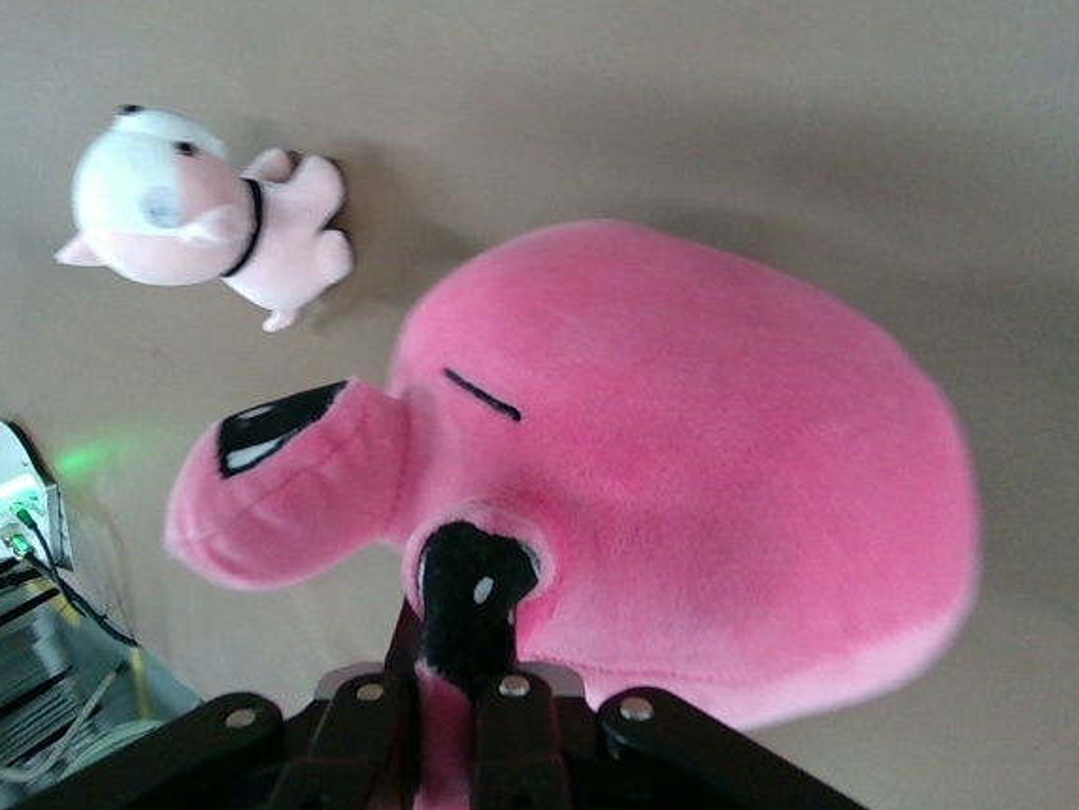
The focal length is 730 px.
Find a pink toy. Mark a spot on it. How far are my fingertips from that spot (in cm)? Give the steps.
Where the fingertips would meet: at (460, 629), depth ≈ 16.4 cm
Pink toy: at (166, 214), depth ≈ 43.9 cm
Forward = object depth - fingertip depth = 43.9 - 16.4 = 27.5 cm
Right of the fingertips ≈ -19.6 cm
Down from the fingertips ≈ -15.0 cm
Distance = √(forward² + right² + down²) = √(27.5² + (-19.6)² + (-15.0)²) = 37.0 cm
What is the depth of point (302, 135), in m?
0.56
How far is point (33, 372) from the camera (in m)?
0.98
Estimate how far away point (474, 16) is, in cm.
44.9
